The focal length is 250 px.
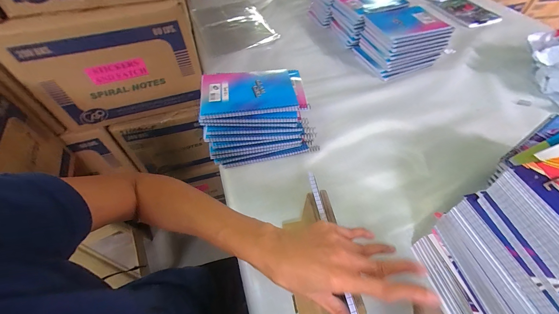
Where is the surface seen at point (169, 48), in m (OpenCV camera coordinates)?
(-0.285, -0.282, 0.638)

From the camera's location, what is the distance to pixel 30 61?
0.57m

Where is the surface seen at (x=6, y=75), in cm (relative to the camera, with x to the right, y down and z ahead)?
(-64.2, -19.2, 58.0)

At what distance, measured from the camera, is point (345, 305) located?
0.25 metres

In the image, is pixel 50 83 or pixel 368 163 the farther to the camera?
pixel 50 83

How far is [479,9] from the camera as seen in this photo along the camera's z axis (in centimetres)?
102.5

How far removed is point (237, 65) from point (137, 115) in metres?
0.37

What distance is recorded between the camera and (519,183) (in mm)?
258

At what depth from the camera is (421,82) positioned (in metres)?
0.74

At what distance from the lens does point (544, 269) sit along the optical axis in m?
0.24

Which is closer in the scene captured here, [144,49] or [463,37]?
[144,49]

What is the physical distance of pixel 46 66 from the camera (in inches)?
23.13

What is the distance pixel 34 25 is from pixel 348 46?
83.4 centimetres

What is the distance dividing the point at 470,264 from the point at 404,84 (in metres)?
0.55

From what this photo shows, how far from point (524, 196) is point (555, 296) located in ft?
0.30

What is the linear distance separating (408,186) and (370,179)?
0.07 metres

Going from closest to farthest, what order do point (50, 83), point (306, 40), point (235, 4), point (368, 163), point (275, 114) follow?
point (275, 114) → point (368, 163) → point (50, 83) → point (306, 40) → point (235, 4)

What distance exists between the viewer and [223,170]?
1.779ft

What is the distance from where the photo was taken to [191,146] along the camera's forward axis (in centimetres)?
92.3

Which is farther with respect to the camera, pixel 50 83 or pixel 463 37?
pixel 463 37

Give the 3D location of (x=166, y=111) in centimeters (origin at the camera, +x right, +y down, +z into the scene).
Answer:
(-36.0, -14.6, 78.7)

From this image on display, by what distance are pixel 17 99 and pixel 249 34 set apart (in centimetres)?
70.3

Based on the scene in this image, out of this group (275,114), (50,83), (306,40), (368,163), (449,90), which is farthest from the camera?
(306,40)
